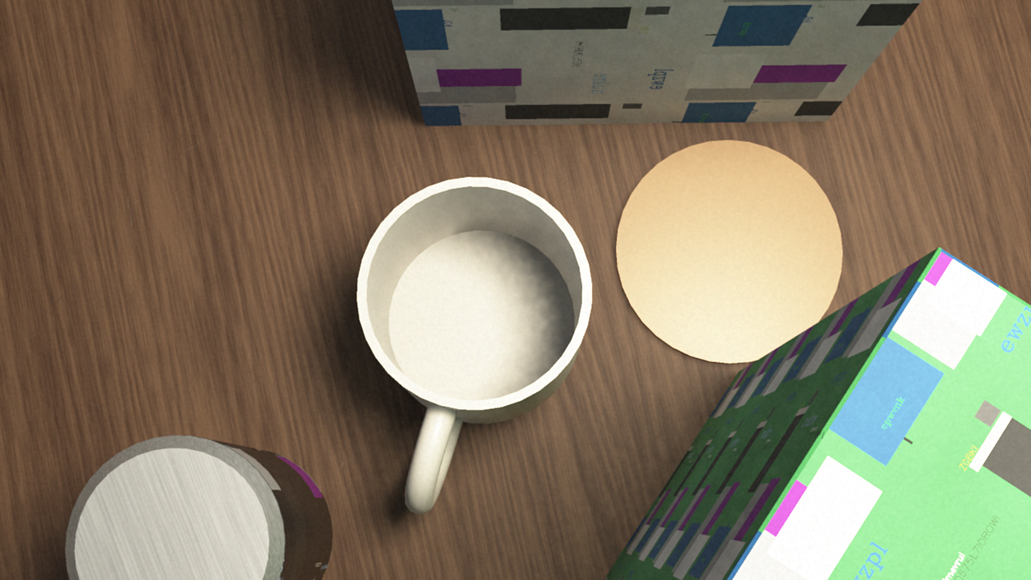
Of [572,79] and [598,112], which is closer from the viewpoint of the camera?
[572,79]

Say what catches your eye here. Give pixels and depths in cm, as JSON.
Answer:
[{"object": "mug", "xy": [472, 310], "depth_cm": 57.9}]

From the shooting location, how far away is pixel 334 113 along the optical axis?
1.950 ft

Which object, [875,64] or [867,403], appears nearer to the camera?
[867,403]

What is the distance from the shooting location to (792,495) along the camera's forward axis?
29.0cm

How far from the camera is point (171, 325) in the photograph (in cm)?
58.3

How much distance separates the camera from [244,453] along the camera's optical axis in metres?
0.471

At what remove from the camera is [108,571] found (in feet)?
1.476

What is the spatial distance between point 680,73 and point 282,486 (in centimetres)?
19.4

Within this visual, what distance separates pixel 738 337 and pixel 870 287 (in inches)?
2.19

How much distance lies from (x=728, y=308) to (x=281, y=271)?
17.3 centimetres

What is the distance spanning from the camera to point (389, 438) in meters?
0.576

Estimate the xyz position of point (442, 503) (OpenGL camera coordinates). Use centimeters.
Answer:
(-2.8, -8.1, -57.3)

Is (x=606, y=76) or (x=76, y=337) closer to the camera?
(x=606, y=76)

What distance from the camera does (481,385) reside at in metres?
0.575

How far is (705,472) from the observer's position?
455mm

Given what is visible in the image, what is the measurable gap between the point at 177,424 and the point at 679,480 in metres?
0.194

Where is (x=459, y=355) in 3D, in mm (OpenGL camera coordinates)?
(-21, -25, -577)
